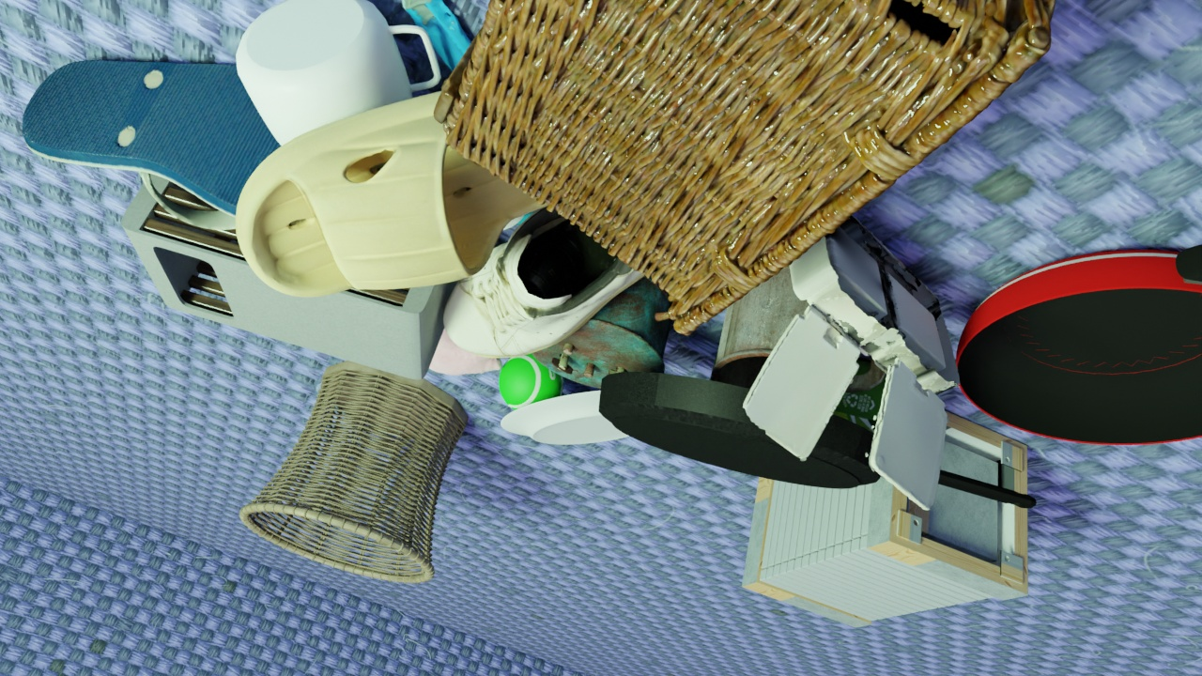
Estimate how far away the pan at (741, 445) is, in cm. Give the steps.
Opposite edges: (600, 393), (1035, 503)
True size ≈ 35.1 cm
Apparent size = √((1035 − 600)² + (503 − 393)²) = 449 px
Focal length ≈ 860 px
Depth = focal length × true size ÷ apparent size = 860 × 35.1 ÷ 449 = 67.2 cm
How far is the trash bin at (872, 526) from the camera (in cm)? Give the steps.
Opposite edges: (745, 562), (1026, 509)
True size ≈ 28.5 cm
Apparent size = √((1026 − 745)² + (562 − 509)²) = 286 px
Depth = focal length × true size ÷ apparent size = 860 × 28.5 ÷ 286 = 85.7 cm
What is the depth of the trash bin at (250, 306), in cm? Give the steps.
Opposite edges: (122, 227), (440, 329)
True size ≈ 27.2 cm
Apparent size = √((440 − 122)² + (329 − 227)²) = 334 px
Depth = focal length × true size ÷ apparent size = 860 × 27.2 ÷ 334 = 70.0 cm
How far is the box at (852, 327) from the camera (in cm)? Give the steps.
Opposite edges: (872, 236), (798, 459)
True size ≈ 15.3 cm
Apparent size = √((872 − 798)² + (459 − 236)²) = 235 px
Depth = focal length × true size ÷ apparent size = 860 × 15.3 ÷ 235 = 56.0 cm
